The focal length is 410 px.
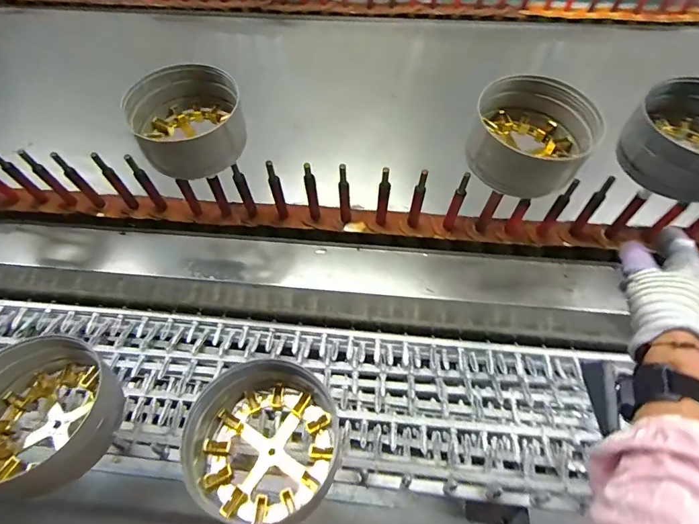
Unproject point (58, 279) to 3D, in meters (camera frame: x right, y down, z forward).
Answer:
(-0.557, 0.033, 0.767)

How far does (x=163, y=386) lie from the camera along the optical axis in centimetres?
70.3

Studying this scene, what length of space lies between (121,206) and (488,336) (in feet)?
2.19

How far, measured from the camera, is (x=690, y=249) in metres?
0.44

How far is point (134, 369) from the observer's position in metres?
0.71

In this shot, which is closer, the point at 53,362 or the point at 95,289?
the point at 53,362

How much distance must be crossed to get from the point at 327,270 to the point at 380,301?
0.13 m

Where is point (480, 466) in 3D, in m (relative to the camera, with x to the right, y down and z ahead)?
(0.199, 0.310, 0.641)

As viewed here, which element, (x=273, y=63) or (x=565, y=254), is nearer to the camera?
(x=565, y=254)

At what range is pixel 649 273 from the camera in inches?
16.84

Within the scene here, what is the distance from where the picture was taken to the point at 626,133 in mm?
491

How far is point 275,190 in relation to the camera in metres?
0.61

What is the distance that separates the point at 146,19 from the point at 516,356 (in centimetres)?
119.0

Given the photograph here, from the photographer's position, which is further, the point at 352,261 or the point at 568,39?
the point at 568,39

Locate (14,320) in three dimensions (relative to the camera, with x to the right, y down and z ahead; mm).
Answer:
(-614, 105, 737)

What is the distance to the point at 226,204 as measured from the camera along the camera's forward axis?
0.67 metres

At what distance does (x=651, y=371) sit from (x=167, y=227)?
26.94 inches

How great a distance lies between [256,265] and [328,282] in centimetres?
13.0

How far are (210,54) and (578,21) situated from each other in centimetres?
93.4

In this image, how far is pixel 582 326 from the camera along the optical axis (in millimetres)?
695

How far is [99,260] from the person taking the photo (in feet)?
2.51

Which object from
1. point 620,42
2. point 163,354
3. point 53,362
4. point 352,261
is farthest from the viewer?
point 620,42

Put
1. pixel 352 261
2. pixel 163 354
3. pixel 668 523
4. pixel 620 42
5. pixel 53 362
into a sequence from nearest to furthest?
pixel 668 523, pixel 53 362, pixel 352 261, pixel 163 354, pixel 620 42
